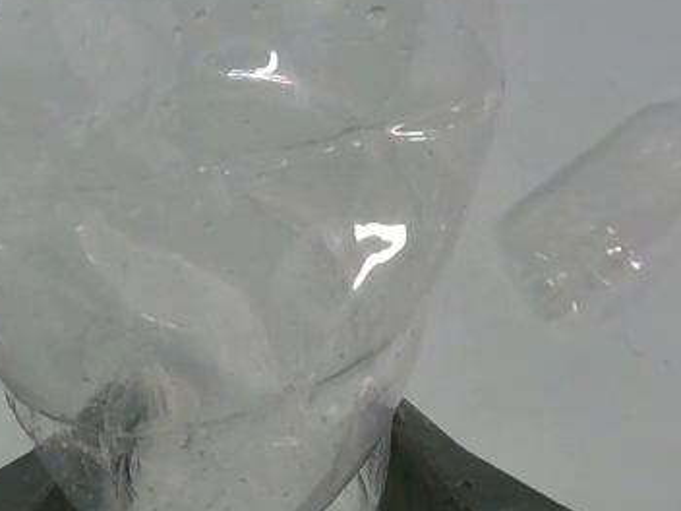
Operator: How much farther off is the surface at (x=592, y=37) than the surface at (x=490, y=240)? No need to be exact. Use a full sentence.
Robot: Relative to the camera, the surface at (x=592, y=37) is deeper than the surface at (x=490, y=240) by 71 millimeters.
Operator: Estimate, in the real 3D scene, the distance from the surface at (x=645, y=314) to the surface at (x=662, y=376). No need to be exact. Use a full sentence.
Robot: As the crow flies, the surface at (x=645, y=314) to the surface at (x=662, y=376) is 36 millimeters.
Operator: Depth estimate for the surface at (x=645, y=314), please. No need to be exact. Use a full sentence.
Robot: Seen from the camera, the surface at (x=645, y=314) lies at a depth of 445 millimeters.
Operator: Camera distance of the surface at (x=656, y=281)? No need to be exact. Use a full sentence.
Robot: The range from the camera to the surface at (x=656, y=281) is 454 millimeters.
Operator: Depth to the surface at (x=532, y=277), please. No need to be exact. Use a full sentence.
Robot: The distance from the camera to the surface at (x=532, y=277) is 416 millimeters.
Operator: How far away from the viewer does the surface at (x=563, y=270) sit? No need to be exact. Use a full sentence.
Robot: The distance from the camera to the surface at (x=563, y=270) comes out to 426 millimeters.
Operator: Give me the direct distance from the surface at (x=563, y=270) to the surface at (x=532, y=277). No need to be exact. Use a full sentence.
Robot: Measured point to point, the surface at (x=563, y=270) and the surface at (x=532, y=277) are 22 millimeters apart.
